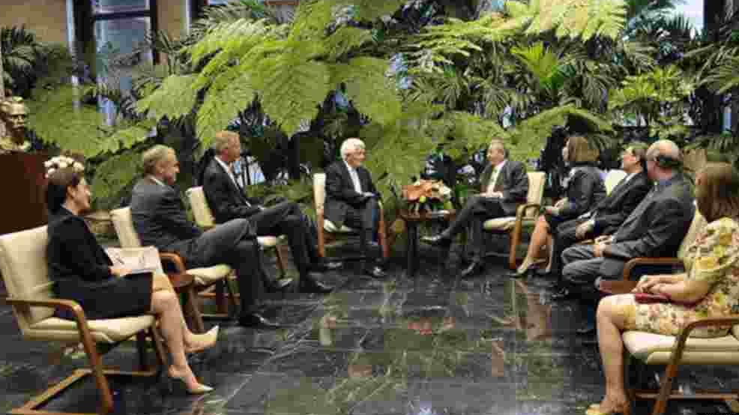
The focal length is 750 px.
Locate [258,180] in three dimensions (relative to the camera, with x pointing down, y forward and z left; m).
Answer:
(-0.36, 9.80, 1.44)

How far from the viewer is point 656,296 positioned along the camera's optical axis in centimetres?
315

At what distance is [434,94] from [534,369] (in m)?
4.18

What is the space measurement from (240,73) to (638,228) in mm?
4408

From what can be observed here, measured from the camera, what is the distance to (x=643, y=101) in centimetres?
734

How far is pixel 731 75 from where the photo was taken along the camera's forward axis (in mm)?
7059

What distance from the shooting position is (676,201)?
3839 millimetres

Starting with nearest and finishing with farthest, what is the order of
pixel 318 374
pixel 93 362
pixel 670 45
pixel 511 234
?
pixel 93 362 < pixel 318 374 < pixel 511 234 < pixel 670 45

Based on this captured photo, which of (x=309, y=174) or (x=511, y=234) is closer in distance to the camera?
(x=511, y=234)

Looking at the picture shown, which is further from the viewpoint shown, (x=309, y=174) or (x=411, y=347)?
(x=309, y=174)

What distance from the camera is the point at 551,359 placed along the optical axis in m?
4.11

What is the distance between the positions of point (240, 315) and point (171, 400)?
4.47 feet

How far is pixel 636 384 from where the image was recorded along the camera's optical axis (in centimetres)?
348

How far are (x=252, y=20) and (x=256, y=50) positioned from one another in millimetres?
1512

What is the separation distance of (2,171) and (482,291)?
15.1 ft

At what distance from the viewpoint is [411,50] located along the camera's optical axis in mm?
8354

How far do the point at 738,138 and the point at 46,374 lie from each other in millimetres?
6393

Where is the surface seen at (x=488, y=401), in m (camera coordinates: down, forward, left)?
(0.90, 3.48, -0.55)

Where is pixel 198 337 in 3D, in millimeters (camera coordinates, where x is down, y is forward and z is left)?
(695, 4021, 915)

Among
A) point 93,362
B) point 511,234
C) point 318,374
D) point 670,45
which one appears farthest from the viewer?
point 670,45

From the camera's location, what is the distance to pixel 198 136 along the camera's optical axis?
7120mm

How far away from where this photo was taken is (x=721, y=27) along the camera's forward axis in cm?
785
